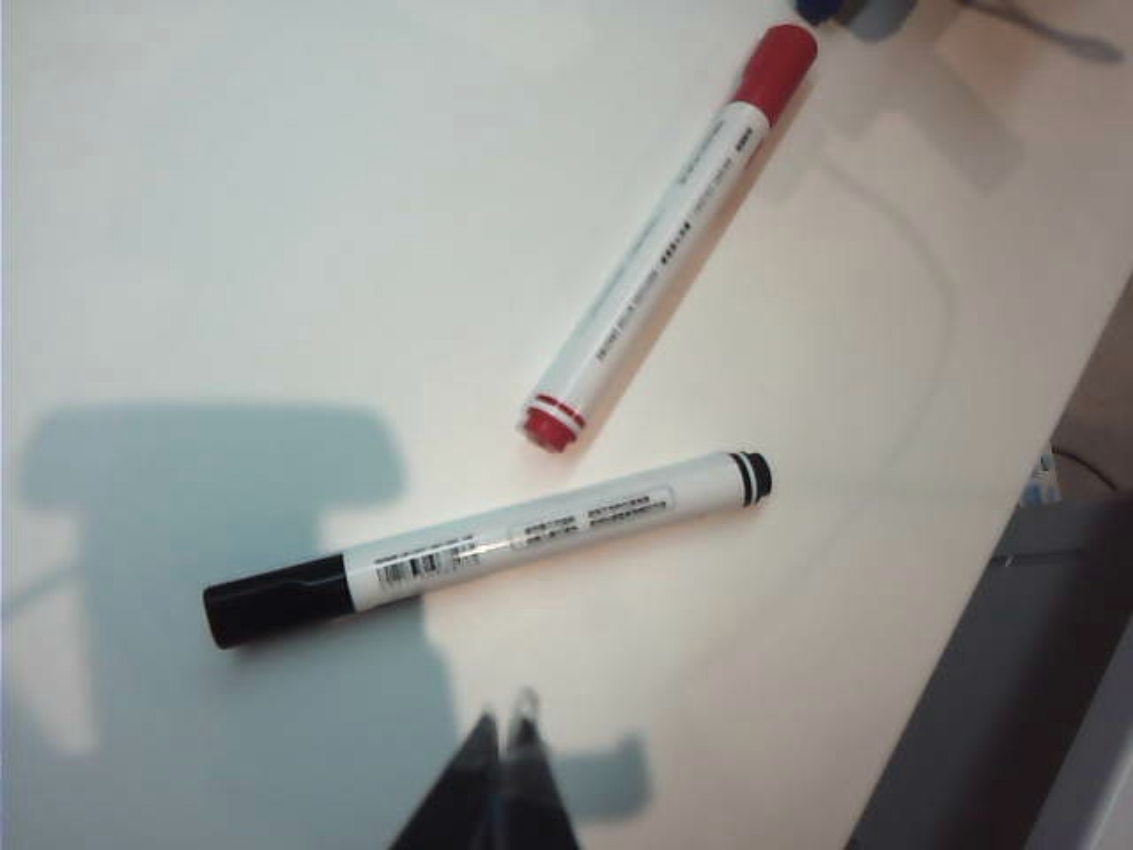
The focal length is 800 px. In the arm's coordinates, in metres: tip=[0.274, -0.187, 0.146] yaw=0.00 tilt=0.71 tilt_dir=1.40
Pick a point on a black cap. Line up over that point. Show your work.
Black cap: pixel (245, 610)
Spot straight below the gripper: (477, 656)
Error right in the image: about -0.053 m
Error up in the image: about 0.011 m
Image right, in the arm's axes = (cos(yaw), sin(yaw)) = (cos(0.00), sin(0.00)) = (1.000, 0.000)
Image up, in the arm's axes = (-sin(yaw), cos(yaw)) = (0.000, 1.000)
Move = error right * image right + error up * image up = -0.053 * (1.000, 0.000) + 0.011 * (0.000, 1.000) = (-0.053, 0.011) m
Goal = tip + move = (0.274, -0.187) + (-0.053, 0.011) = (0.221, -0.176) m
Distance to move = sqrt((-0.053)^2 + 0.011^2) = 0.054 m
Lined up already (within 0.02 m)? 0.054 >= 0.02, so no
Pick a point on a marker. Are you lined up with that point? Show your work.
Marker: pixel (563, 397)
Spot straight below the gripper: (477, 656)
Error right in the image: about 0.018 m
Error up in the image: about 0.066 m
Image right, in the arm's axes = (cos(yaw), sin(yaw)) = (cos(0.00), sin(0.00)) = (1.000, 0.000)
Image up, in the arm's axes = (-sin(yaw), cos(yaw)) = (0.000, 1.000)
Move = error right * image right + error up * image up = 0.018 * (1.000, 0.000) + 0.066 * (0.000, 1.000) = (0.018, 0.066) m
Goal = tip + move = (0.274, -0.187) + (0.018, 0.066) = (0.292, -0.121) m
Distance to move = sqrt(0.018^2 + 0.066^2) = 0.068 m
Lined up (within 0.02 m)? 0.068 >= 0.02, so no
